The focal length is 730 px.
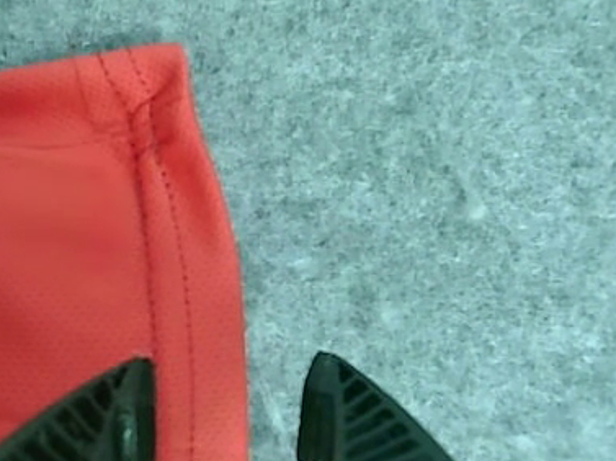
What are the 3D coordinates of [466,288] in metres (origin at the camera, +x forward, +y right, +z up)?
(0.165, 0.035, -0.013)

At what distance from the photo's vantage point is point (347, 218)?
167 mm

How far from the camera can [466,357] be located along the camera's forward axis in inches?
6.42

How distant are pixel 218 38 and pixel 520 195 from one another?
77mm

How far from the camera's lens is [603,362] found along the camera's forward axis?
0.539 ft

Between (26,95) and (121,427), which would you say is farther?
(26,95)

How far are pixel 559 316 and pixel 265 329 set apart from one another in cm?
6.4

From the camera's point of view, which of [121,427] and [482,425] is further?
[482,425]

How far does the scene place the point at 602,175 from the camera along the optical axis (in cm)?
17.0

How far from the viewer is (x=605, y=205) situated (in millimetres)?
169

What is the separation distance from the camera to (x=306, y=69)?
171 mm

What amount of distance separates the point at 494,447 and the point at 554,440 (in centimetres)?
1.3

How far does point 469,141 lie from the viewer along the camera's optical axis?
0.559ft

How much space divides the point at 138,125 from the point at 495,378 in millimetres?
94

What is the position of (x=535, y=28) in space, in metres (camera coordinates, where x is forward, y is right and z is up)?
(0.175, 0.051, 0.046)

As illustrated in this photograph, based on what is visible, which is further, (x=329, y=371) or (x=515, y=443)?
(x=515, y=443)

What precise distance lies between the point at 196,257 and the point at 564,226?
0.081 m

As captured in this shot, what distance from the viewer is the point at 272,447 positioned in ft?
0.503

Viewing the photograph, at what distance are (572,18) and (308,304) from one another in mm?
89

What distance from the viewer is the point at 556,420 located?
16.2cm

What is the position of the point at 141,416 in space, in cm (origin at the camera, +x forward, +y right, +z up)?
(11.6, -2.7, -3.0)
